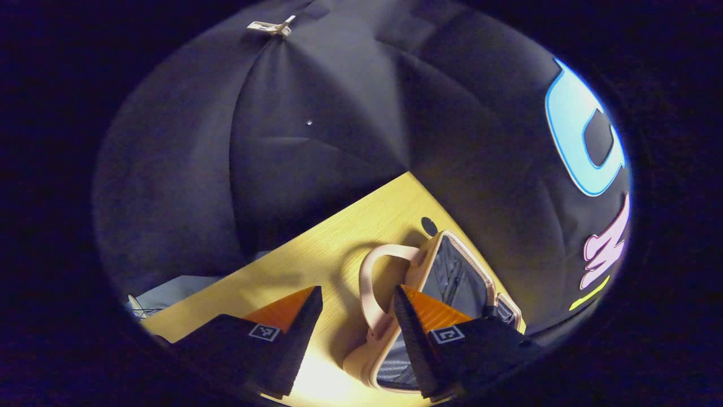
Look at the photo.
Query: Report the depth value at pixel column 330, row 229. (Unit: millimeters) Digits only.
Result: 249
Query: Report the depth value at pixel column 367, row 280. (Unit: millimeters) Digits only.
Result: 180
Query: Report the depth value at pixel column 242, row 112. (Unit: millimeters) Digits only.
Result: 252
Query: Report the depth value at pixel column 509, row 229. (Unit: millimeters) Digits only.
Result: 341
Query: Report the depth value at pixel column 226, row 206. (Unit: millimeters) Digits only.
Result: 372
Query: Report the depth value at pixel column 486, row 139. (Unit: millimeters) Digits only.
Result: 277
